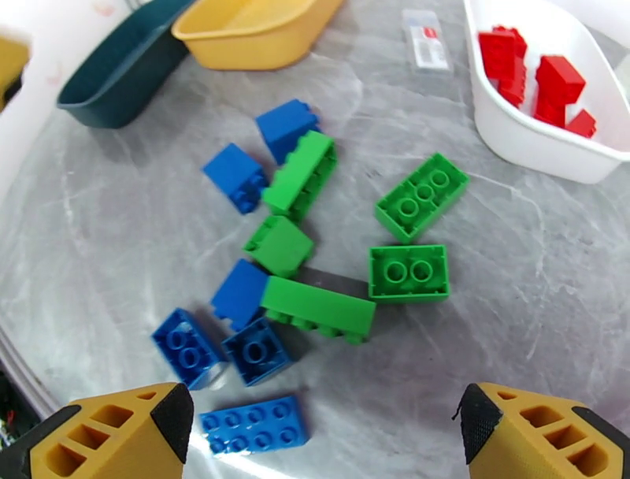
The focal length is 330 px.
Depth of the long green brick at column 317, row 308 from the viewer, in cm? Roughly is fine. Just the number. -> 18
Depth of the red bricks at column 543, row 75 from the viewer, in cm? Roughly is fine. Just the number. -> 21
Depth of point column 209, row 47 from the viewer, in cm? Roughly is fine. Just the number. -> 28
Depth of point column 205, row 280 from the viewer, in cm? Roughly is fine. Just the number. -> 23
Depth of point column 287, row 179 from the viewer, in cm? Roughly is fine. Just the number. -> 22
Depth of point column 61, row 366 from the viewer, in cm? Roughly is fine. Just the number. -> 22
